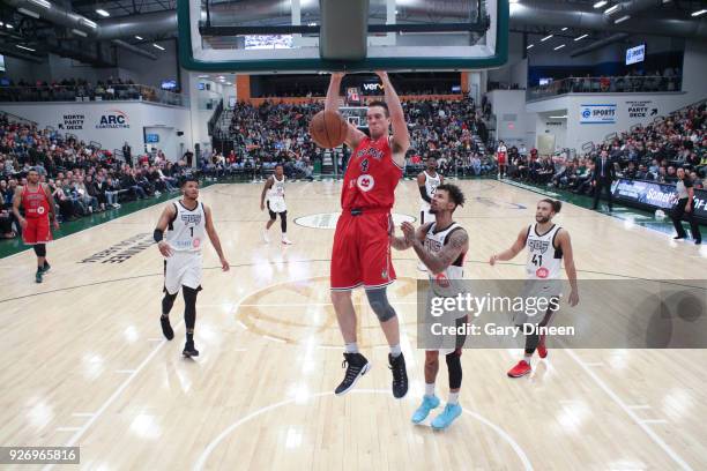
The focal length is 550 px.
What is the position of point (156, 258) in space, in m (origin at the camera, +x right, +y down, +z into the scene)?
(-3.81, 0.44, 10.68)

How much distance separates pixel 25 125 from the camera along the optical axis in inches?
894

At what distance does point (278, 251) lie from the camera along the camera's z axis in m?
11.0

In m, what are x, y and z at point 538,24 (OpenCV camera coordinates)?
(8.12, -9.23, 24.17)

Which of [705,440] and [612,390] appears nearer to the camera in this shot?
[705,440]

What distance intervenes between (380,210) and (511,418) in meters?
2.22

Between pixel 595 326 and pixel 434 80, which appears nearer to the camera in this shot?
pixel 595 326

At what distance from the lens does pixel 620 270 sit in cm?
909

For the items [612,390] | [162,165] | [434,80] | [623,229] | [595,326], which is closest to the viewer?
[612,390]

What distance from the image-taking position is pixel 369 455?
3971 mm

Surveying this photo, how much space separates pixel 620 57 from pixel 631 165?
21837 mm

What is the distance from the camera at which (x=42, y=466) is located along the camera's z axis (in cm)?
387

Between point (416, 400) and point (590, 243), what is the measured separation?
799 cm

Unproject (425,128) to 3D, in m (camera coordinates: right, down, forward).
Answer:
(4.20, -6.22, 32.12)

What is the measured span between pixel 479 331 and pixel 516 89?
96.1 feet

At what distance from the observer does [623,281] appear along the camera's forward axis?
333 inches

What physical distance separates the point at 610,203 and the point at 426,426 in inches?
516

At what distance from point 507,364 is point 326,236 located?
294 inches

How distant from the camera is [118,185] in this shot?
60.5ft

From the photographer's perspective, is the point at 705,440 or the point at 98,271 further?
the point at 98,271

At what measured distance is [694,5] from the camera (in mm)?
24250

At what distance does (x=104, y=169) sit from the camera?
1866cm

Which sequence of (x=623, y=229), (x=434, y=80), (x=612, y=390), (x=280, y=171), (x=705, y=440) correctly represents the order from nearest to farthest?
(x=705, y=440) → (x=612, y=390) → (x=280, y=171) → (x=623, y=229) → (x=434, y=80)
